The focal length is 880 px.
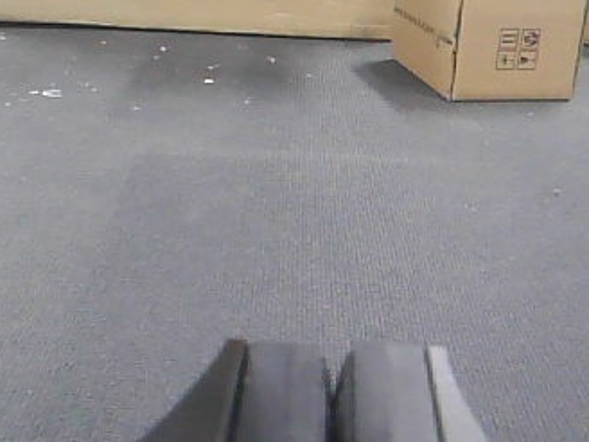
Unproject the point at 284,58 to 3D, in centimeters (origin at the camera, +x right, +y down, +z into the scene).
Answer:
(-0.9, -15.5, 84.5)

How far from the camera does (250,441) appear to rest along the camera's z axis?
9.5 centimetres

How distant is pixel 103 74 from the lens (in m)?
0.759

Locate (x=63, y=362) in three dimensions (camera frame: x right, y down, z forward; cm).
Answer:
(-9.4, 5.7, 36.6)

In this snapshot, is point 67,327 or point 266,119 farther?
point 266,119

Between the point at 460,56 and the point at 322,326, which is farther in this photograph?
the point at 460,56

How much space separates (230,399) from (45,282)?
339 mm

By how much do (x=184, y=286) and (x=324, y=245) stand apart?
0.087m

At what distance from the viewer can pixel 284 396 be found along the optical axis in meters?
0.105

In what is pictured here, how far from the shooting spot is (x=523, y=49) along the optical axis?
0.730 meters

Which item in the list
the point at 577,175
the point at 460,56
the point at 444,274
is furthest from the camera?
the point at 460,56

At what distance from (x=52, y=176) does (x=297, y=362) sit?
1.514 feet

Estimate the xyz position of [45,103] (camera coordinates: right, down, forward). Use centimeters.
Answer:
(-18.9, -8.9, 68.2)

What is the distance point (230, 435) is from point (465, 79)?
66.7 cm

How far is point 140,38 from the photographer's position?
879mm

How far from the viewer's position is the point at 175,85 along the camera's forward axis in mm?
748

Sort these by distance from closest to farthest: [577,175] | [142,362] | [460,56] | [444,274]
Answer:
1. [142,362]
2. [444,274]
3. [577,175]
4. [460,56]

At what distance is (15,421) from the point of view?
1.079 ft

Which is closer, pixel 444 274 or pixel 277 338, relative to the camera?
pixel 277 338

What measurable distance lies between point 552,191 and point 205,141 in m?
0.236

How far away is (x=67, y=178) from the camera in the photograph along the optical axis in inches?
21.50

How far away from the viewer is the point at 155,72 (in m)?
0.773

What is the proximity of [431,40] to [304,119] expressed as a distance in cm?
16.2
